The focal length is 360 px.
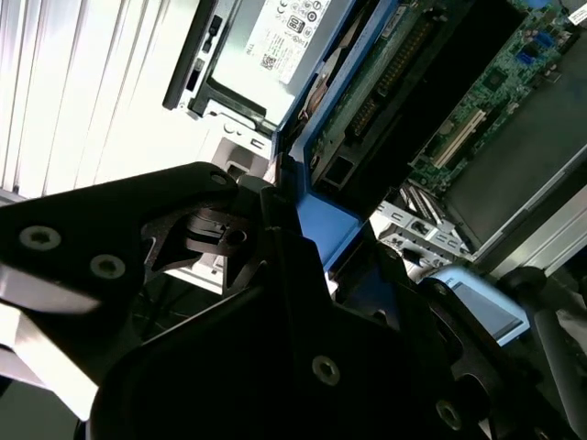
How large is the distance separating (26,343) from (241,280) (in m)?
0.05

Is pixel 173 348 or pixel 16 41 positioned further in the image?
pixel 16 41

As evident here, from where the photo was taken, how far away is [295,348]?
0.220 feet

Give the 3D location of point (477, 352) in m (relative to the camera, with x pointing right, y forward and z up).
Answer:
(0.053, 0.104, -0.039)

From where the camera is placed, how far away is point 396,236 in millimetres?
403

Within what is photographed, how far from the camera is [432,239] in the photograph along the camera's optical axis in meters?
0.36

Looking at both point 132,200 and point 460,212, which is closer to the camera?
point 132,200

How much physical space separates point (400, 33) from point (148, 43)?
0.40 meters

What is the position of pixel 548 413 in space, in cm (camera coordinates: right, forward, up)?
(6.4, 9.0, -4.9)

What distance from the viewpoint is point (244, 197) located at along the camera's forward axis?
0.12 m

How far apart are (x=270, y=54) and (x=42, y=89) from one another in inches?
13.62

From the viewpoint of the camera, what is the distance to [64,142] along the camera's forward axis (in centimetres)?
49.1

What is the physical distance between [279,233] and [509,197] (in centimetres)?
35.6

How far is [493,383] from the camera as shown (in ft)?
0.32

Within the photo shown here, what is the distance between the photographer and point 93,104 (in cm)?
46.4

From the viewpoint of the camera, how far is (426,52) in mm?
109

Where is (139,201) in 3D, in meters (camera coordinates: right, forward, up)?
(-0.036, 0.085, 0.004)

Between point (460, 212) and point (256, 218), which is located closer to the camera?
point (256, 218)

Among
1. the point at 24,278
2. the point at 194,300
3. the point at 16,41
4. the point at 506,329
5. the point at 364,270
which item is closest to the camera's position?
the point at 24,278

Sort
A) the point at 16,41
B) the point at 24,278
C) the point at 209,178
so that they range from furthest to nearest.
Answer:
the point at 16,41 → the point at 209,178 → the point at 24,278

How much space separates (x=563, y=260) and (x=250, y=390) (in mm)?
686

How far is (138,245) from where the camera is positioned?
7.5cm

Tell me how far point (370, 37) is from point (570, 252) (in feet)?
2.01
